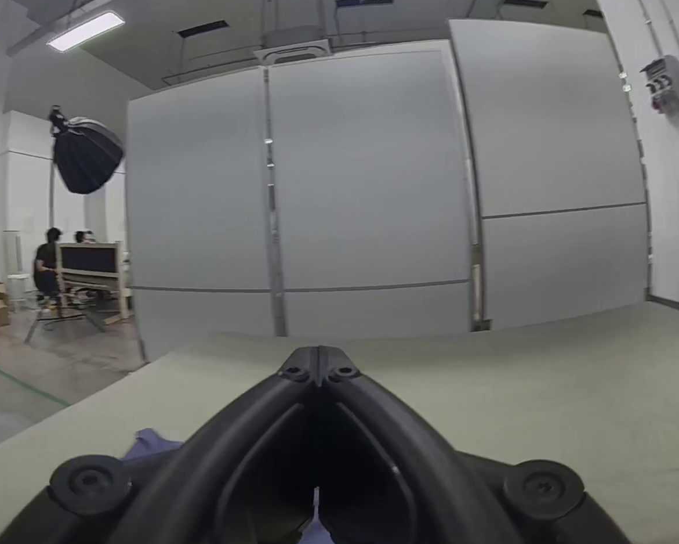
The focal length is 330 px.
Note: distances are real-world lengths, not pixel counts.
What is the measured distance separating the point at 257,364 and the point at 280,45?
434.8cm

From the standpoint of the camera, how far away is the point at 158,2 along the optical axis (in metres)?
4.21

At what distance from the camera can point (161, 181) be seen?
1.68 m

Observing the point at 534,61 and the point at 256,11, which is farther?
the point at 256,11

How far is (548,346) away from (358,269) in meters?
0.95

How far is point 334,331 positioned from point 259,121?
1174 millimetres

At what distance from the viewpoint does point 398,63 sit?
146.4cm

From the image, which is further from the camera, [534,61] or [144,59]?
[144,59]

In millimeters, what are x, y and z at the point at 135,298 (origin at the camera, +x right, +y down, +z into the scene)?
(-1263, 215, 1814)

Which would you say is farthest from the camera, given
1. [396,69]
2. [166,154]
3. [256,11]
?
[256,11]

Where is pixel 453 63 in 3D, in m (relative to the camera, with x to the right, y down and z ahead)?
(0.637, -1.079, 1.450)

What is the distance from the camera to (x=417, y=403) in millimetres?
775

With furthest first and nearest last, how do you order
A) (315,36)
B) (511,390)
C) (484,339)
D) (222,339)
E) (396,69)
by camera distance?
(315,36) > (396,69) > (222,339) > (484,339) > (511,390)

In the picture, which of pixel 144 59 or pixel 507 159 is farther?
pixel 144 59

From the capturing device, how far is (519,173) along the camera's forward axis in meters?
1.48

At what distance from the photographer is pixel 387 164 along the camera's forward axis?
1.55 metres

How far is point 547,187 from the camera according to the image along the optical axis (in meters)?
1.47

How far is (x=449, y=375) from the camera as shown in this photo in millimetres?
899

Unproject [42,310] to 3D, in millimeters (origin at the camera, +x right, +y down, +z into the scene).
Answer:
(-3539, 676, 2924)

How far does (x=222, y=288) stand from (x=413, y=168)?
1.18m

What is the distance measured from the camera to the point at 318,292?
5.503 feet

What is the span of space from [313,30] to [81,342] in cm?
465.9

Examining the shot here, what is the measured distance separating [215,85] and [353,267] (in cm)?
127.7
